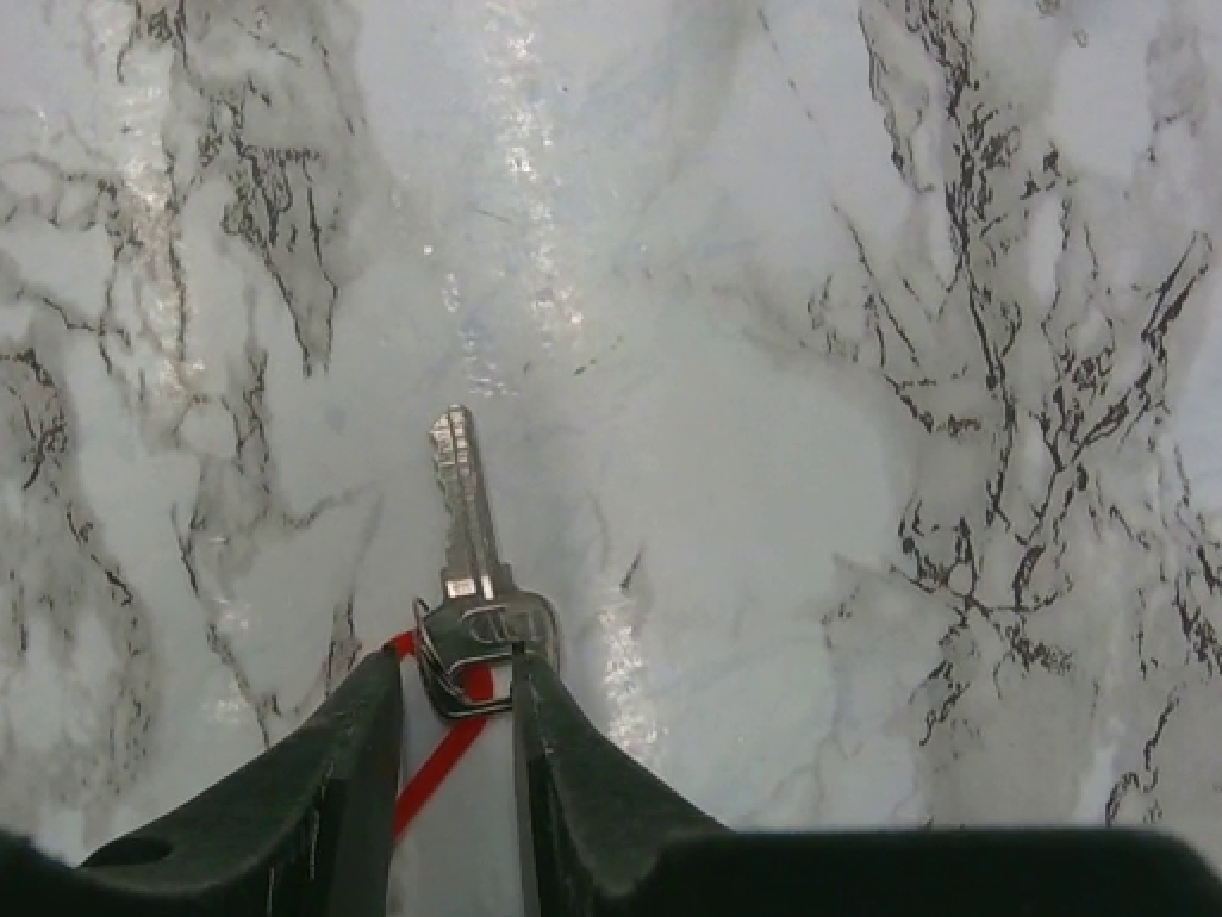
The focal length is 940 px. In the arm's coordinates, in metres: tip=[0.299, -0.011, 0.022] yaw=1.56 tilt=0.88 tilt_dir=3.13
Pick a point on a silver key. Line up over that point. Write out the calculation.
Silver key: pixel (482, 620)
Going straight down, the gripper lands at: (456, 670)
Gap right in the picture ≈ 0.005 m
Gap up in the picture ≈ 0.008 m
Picture right, in the arm's axes = (cos(yaw), sin(yaw)) = (cos(1.56), sin(1.56)) = (0.011, 1.000)
Picture up, in the arm's axes = (-sin(yaw), cos(yaw)) = (-1.000, 0.011)
Move = gap right × picture right + gap up × picture up = 0.005 × (0.011, 1.000) + 0.008 × (-1.000, 0.011) = (-0.008, 0.005) m
Target = tip + move = (0.299, -0.011) + (-0.008, 0.005) = (0.291, -0.006) m
Distance to move = √((-0.008)² + 0.005²) = 0.009 m
Lined up already (within 0.02 m)? 0.009 < 0.02, so yes
